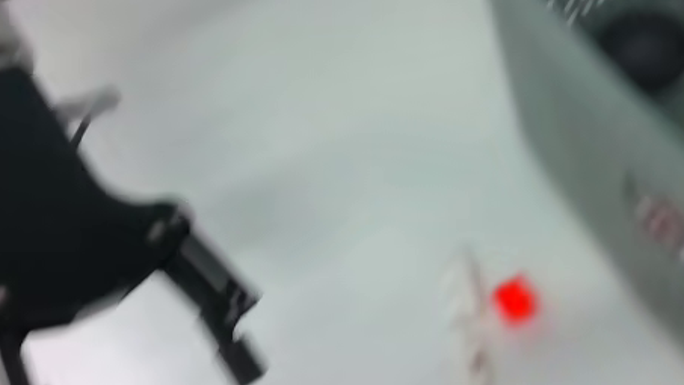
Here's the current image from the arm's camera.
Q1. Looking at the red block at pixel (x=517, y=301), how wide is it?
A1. around 2.0 centimetres

